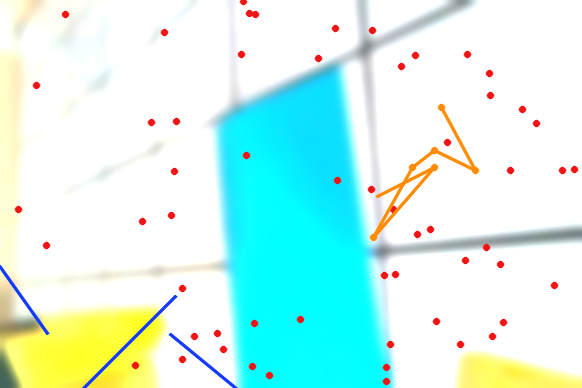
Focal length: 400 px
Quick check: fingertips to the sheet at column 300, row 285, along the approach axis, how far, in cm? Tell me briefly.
Around 11.1 cm to go.
